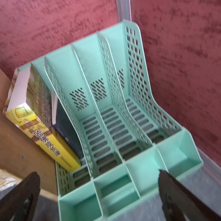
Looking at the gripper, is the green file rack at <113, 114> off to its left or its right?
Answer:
right
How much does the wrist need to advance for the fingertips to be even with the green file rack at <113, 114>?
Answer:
Still 0.364 m.
